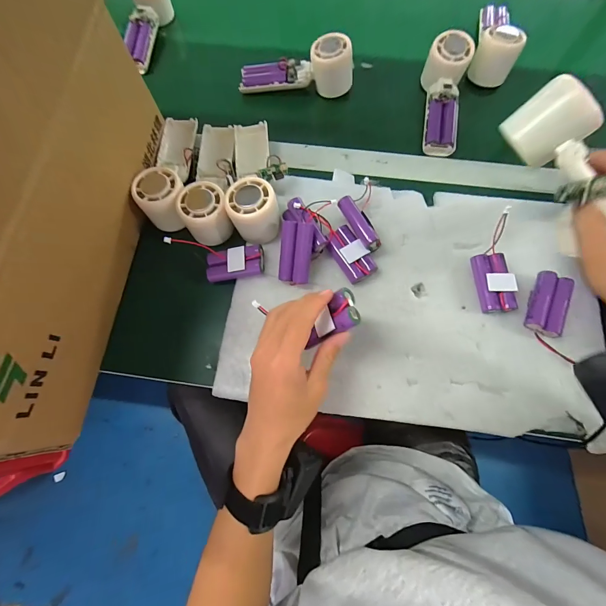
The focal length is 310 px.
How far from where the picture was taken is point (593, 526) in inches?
34.89

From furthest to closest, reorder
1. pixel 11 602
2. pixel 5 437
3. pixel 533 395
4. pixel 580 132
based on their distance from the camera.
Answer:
1. pixel 11 602
2. pixel 533 395
3. pixel 580 132
4. pixel 5 437

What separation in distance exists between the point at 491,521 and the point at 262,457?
1.054 ft

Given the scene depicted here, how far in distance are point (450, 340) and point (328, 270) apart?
0.508 ft

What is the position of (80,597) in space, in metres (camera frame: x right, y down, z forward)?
(-0.644, 0.853, 0.891)

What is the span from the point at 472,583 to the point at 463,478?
0.835 feet

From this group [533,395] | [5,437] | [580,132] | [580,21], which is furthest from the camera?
[580,21]

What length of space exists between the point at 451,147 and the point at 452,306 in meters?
0.227

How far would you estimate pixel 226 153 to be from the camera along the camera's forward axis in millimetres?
401

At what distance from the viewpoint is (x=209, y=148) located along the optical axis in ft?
1.317

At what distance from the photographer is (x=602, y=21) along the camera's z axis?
1.871ft

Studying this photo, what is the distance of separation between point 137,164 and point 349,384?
0.349 meters

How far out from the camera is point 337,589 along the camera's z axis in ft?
0.944

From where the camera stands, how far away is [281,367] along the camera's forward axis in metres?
0.239

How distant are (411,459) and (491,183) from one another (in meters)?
0.396

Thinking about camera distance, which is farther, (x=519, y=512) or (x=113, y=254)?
(x=519, y=512)

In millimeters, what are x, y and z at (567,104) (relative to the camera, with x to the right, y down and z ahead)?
(214, -160, 248)

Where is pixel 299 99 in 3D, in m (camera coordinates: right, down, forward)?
(-0.006, -0.316, 0.477)

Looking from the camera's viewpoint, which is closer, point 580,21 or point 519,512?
point 580,21

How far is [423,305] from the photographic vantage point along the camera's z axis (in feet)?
1.143

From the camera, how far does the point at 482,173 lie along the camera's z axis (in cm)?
38.4

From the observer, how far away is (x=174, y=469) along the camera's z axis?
1.074 meters
